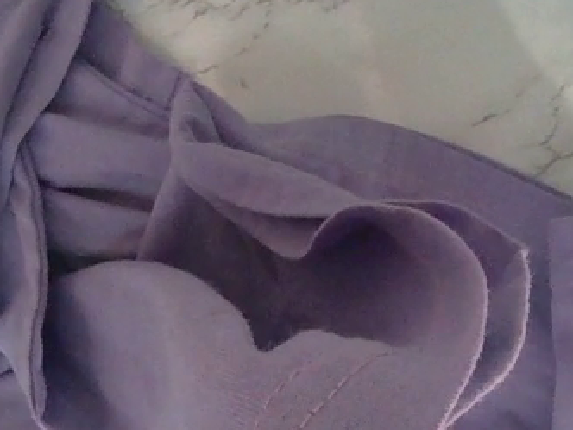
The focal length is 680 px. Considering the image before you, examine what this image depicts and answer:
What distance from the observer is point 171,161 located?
261 millimetres

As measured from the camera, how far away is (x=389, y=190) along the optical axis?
244 mm

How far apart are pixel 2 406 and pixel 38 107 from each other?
0.129 metres

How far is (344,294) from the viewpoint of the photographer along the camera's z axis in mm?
216

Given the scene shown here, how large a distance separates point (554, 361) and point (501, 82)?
99mm

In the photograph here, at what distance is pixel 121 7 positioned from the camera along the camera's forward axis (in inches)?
11.73

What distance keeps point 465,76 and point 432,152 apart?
0.030 metres

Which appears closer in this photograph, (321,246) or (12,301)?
(321,246)

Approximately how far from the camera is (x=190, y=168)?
0.250 metres

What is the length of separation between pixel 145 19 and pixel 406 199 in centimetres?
13.7

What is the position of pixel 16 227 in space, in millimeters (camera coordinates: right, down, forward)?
(-110, 5, 288)

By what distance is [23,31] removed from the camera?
0.286 meters

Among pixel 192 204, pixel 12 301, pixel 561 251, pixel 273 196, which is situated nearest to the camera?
pixel 561 251

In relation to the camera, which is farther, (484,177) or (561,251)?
(484,177)

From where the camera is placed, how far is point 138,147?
27.9 centimetres

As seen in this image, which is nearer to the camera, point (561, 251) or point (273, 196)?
point (561, 251)

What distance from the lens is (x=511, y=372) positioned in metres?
0.226

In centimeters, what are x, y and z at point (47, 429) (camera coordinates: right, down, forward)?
(-8.9, 8.0, 25.9)

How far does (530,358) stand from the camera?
22.2 centimetres

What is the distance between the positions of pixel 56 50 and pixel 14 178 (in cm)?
5.5

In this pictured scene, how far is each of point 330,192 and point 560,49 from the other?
95 millimetres

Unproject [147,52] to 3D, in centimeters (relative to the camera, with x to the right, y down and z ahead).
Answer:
(-5.6, -6.6, 28.7)

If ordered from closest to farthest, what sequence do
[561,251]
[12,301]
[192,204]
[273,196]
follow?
[561,251], [273,196], [192,204], [12,301]
